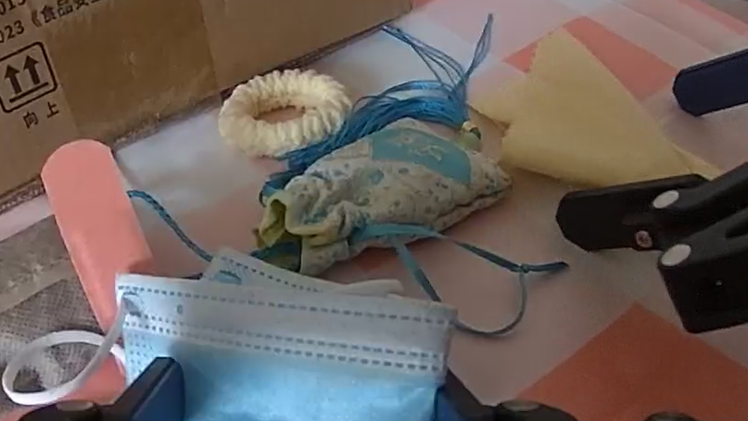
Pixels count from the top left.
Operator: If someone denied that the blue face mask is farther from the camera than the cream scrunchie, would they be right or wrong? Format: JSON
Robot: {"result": "right"}
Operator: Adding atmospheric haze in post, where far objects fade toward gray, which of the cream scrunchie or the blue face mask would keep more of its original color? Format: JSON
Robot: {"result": "the blue face mask"}
